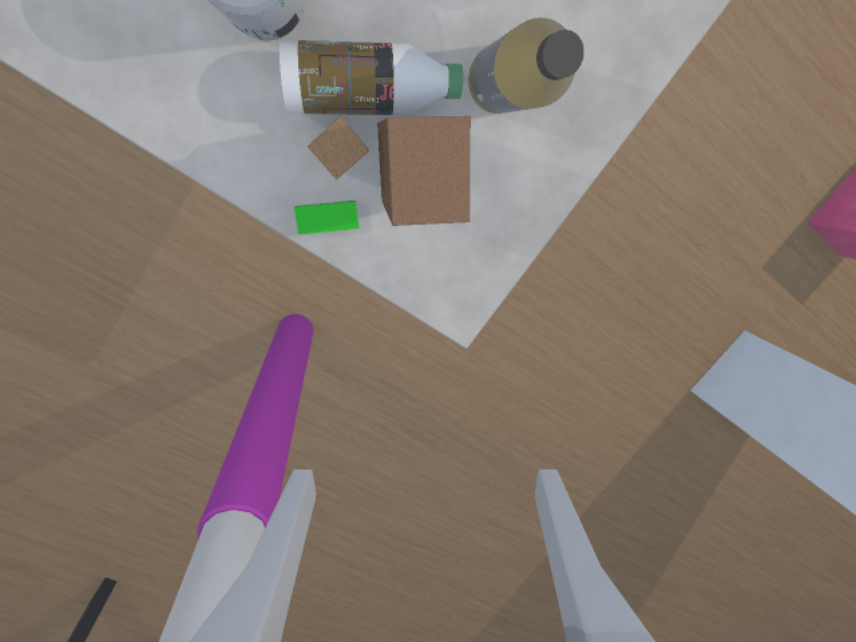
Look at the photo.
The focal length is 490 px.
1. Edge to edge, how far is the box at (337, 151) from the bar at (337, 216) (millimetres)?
29 mm.
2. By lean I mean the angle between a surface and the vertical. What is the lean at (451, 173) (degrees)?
90 deg.
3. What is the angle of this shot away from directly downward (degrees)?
22 deg.
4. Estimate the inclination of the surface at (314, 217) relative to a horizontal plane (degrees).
0 deg.
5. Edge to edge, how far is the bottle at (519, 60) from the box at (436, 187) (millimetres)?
43 mm.
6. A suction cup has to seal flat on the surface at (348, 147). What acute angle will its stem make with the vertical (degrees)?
0 deg.
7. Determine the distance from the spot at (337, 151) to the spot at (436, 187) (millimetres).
97 mm.
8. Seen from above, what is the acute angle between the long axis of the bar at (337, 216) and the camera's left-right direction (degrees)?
4 deg.
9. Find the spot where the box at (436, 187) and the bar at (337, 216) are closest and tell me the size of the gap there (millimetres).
27 mm.
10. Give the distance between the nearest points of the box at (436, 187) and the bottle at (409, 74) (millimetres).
6 mm.
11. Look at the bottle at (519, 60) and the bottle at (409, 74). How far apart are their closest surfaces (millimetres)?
14 mm.
